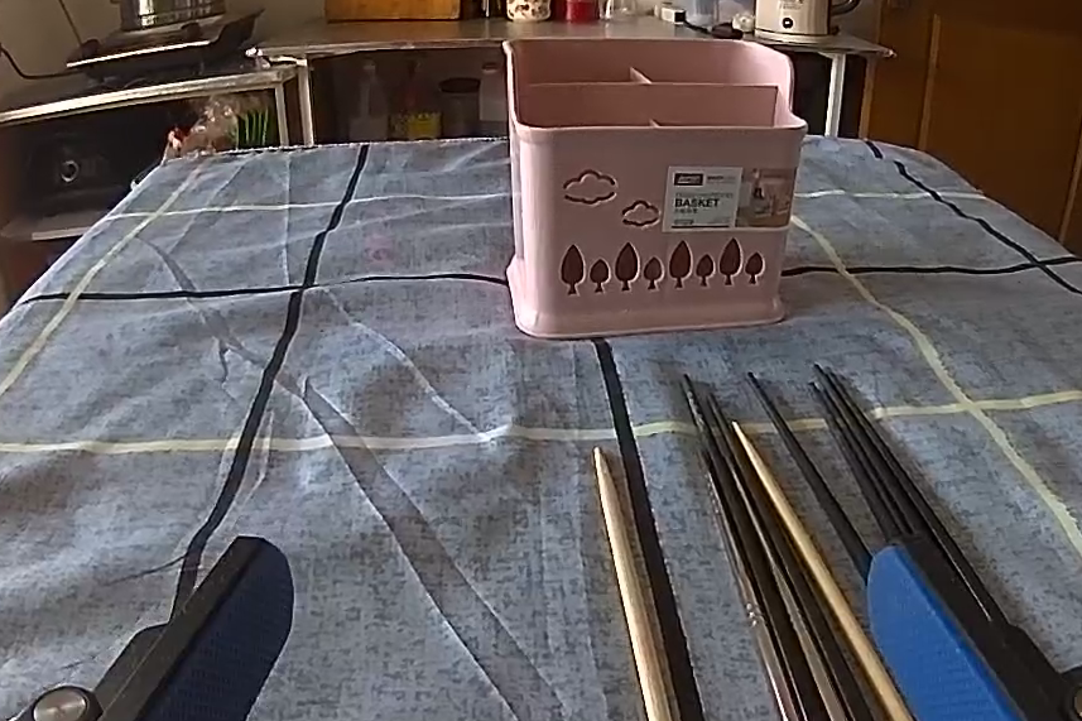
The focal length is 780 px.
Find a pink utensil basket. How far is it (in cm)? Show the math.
Location: (653, 203)
Endpoints: (512, 181), (799, 179)
Apparent size = sqrt((799 - 512)**2 + (181 - 179)**2) = 287 px
Actual size ~ 14.5 cm
Depth = focal length * actual size / apparent size = 780 * 14.5 / 287 = 39.4 cm
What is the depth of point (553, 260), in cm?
38.6
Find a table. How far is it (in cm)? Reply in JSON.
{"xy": [89, 456], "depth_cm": 29.2}
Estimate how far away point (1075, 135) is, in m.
1.606
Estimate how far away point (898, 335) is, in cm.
39.2
